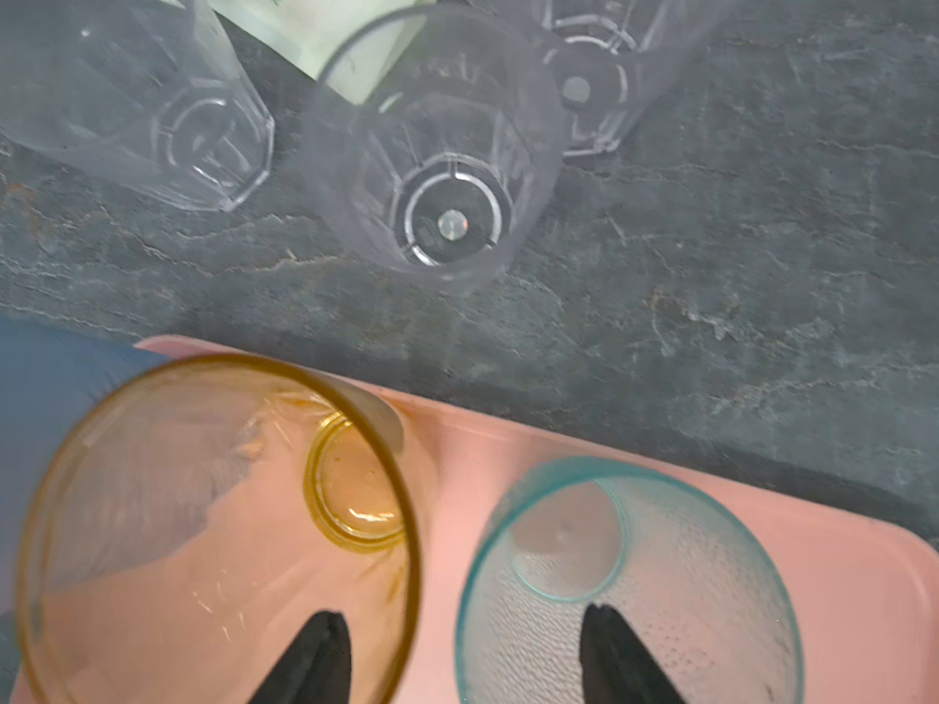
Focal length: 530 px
Operator: Please estimate how far the salmon-pink tray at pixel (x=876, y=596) lies ahead of the gripper tips along its pointing axis. Give it in inches.
Robot: 4 in
Operator: Is the salmon-pink tray left or right of the robot hand?
Robot: Right
